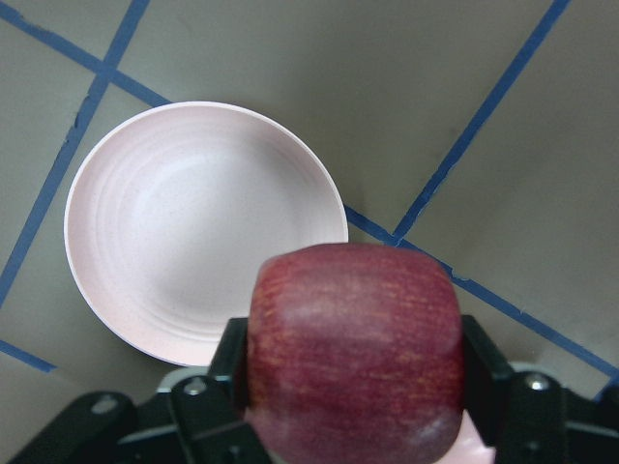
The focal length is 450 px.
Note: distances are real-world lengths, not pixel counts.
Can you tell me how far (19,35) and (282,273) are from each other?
287 mm

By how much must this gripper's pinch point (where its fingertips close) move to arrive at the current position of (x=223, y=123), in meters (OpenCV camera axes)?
(-0.075, -0.111, 0.146)

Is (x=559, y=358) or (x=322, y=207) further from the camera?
(x=559, y=358)

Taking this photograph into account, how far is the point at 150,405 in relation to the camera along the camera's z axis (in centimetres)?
10.6

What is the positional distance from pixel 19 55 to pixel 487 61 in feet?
1.060

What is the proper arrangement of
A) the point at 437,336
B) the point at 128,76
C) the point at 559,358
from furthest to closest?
the point at 559,358
the point at 128,76
the point at 437,336

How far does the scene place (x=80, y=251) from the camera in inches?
12.67

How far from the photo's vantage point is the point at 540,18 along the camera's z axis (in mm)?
313

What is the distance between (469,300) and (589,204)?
0.119m

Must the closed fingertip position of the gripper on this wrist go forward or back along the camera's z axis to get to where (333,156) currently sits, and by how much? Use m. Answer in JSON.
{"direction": "forward", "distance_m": 0.174}

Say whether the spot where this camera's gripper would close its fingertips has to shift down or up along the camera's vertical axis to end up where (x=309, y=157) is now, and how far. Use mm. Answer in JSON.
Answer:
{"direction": "up", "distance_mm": 88}

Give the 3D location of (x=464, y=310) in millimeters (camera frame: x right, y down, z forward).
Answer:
(121, 66, 373)

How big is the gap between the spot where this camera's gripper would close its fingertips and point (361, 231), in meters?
0.196

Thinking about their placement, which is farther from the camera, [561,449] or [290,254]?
[290,254]

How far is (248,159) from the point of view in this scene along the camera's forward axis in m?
0.324

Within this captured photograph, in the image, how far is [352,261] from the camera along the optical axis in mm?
141

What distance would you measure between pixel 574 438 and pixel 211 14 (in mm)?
309

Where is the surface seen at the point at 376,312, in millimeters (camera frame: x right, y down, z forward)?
(17, 23, 127)

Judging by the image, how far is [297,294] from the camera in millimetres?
133

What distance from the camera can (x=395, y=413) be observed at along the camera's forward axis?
0.122m

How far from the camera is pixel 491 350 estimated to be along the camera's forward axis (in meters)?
0.127

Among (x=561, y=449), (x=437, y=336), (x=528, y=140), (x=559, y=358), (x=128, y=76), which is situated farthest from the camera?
(x=559, y=358)

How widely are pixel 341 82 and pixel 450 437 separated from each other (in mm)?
250

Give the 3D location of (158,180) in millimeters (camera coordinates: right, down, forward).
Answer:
(-114, -36, 325)

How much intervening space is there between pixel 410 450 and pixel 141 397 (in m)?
0.320

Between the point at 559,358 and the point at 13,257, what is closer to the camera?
the point at 13,257

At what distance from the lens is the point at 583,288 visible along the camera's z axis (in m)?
0.373
